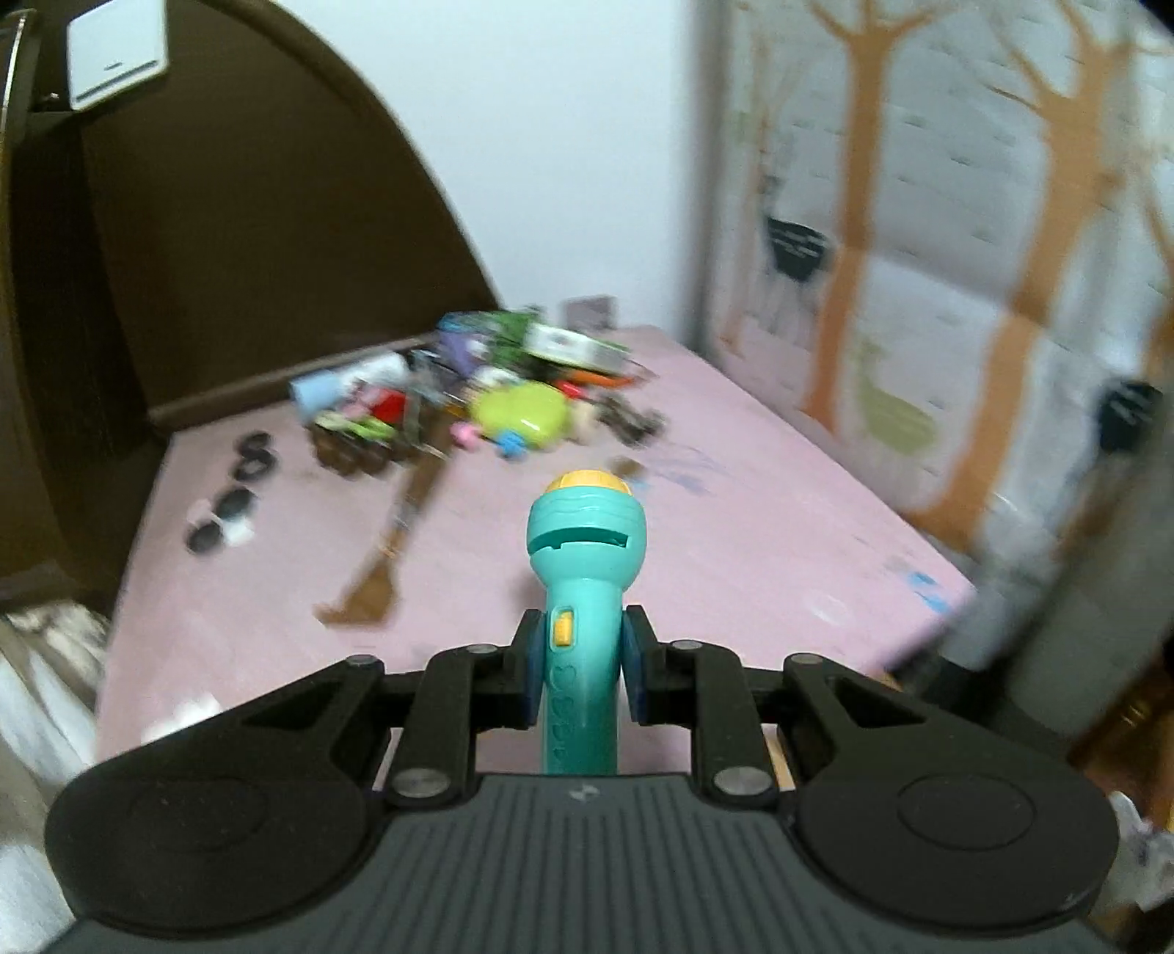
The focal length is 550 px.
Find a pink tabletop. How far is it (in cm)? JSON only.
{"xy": [734, 543], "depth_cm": 28.8}
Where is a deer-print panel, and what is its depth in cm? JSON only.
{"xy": [954, 256], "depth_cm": 22.4}
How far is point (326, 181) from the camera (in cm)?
32.4
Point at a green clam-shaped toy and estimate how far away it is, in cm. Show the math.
Location: (520, 415)
Edges: (470, 415), (569, 415)
Size in pixels = 569 − 470 = 99 px
Actual size ≈ 6.5 cm
Depth = focal length × actual size / size in pixels = 550 × 6.5 / 99 = 36.1 cm
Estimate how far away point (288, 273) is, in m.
0.35
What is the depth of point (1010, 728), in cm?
30.9
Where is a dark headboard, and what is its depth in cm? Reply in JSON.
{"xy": [256, 256], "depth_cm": 33.4}
